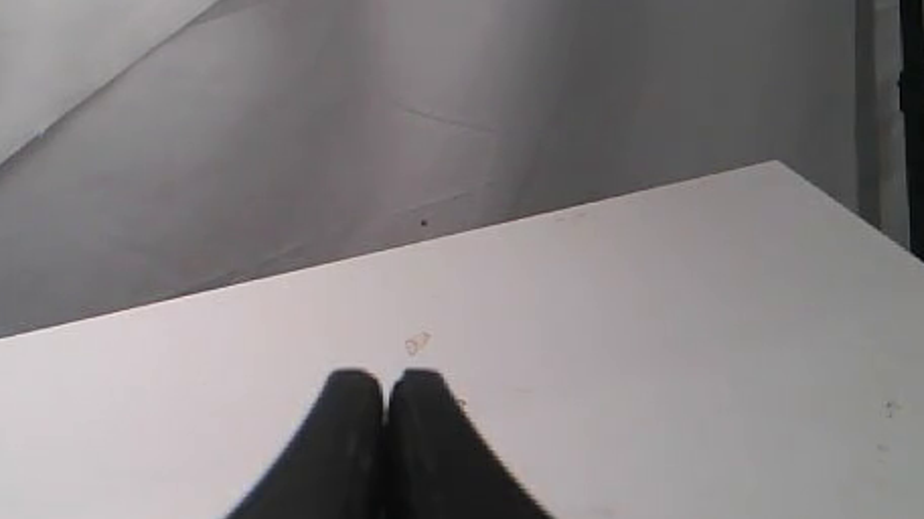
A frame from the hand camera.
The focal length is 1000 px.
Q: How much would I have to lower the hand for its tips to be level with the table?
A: 21.8 cm
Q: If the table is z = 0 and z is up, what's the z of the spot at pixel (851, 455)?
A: 0.0 cm
